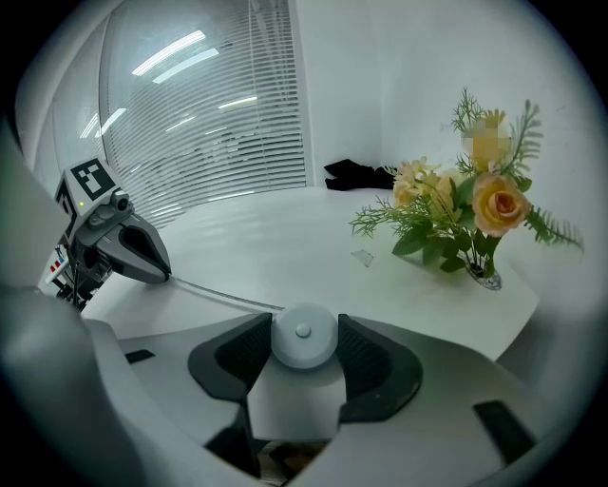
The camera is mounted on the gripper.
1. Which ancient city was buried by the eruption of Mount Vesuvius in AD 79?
Pompeii was buried by the eruption of Mount Vesuvius in AD 79.
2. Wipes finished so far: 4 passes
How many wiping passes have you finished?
4 passes
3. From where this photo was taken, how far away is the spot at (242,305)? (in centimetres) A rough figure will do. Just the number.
13
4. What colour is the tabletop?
The tabletop is white.
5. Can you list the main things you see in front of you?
Flowers, a table, window blinds, black cloth-like item, grippers
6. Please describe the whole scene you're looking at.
I'm looking across a mostly clear table, with an arrangement of flowers and green leaves on the right and something black and crumpled towards the back. Another gripper with a black and white square marker is on the left, in front of a window with blinds. My own gripper's dark jaws are at the bottom, around a round, pale object.
